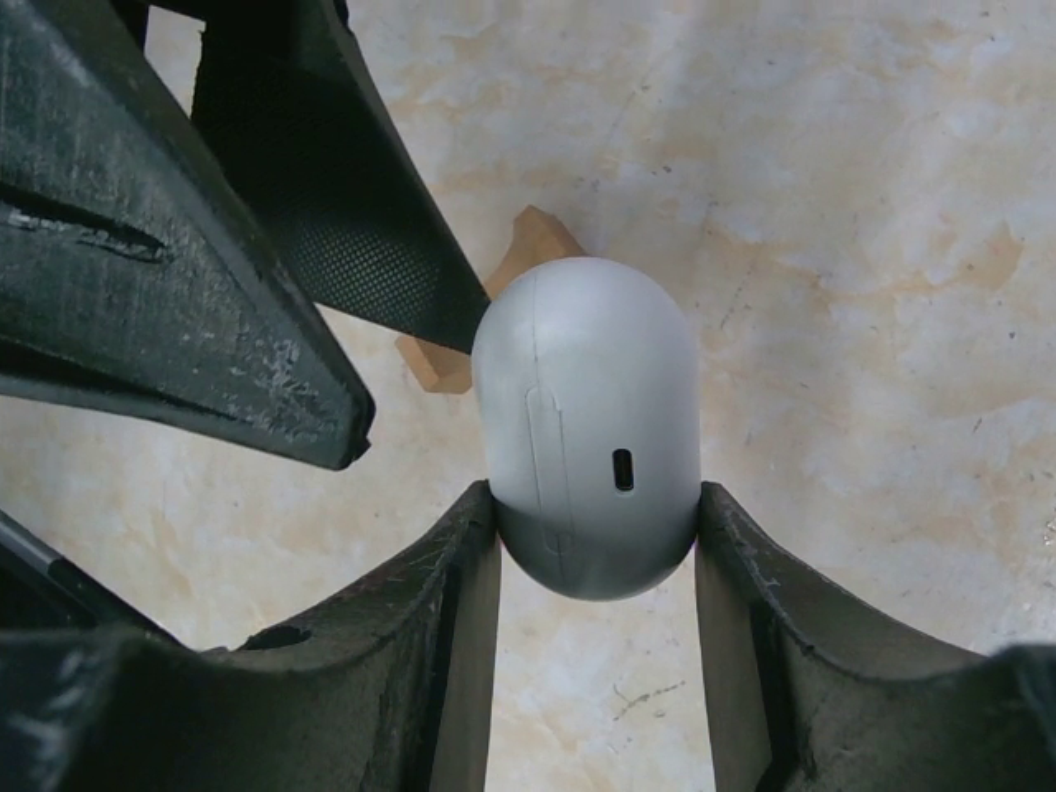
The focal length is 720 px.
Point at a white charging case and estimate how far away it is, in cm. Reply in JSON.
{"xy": [586, 380], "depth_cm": 11.4}
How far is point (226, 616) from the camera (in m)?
0.33
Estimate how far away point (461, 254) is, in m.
0.16
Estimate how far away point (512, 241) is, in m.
0.28
